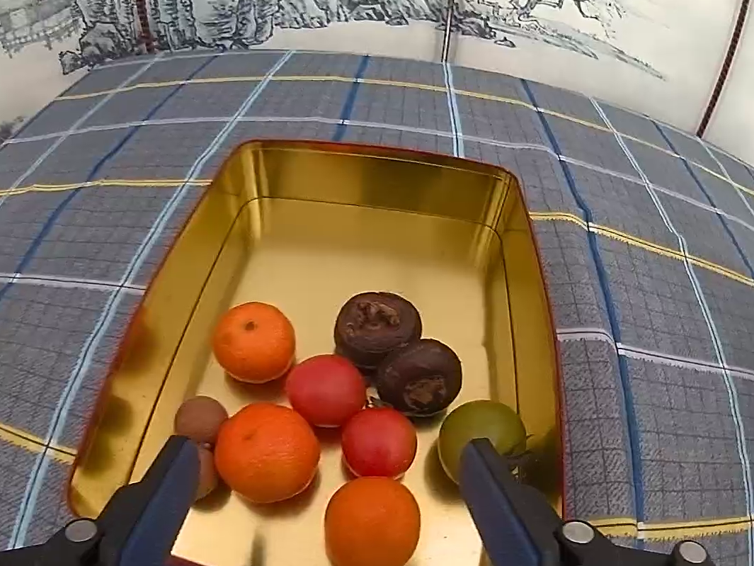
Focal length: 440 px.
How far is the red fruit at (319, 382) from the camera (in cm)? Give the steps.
True size ≈ 3.0 cm
Edge pixels: (302, 362), (349, 417)
Apparent size = √((349 - 302)² + (417 - 362)²) = 72 px
Depth = focal length × true size / apparent size = 440 × 3.0 / 72 = 18.3 cm
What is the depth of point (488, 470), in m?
0.089
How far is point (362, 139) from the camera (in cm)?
34.8
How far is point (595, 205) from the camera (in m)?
0.299
